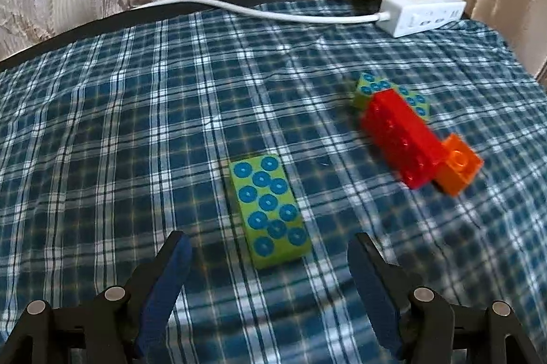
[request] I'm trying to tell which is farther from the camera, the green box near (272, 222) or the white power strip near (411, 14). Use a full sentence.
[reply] Of the two, the green box near (272, 222) and the white power strip near (411, 14), the farther is the white power strip.
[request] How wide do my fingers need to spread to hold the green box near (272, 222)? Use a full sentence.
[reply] A gripper closing on the green box near (272, 222) needs an opening of about 2.9 cm.
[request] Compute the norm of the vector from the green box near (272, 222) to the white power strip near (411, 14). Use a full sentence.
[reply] Between the green box near (272, 222) and the white power strip near (411, 14), the distance is 28.7 cm.
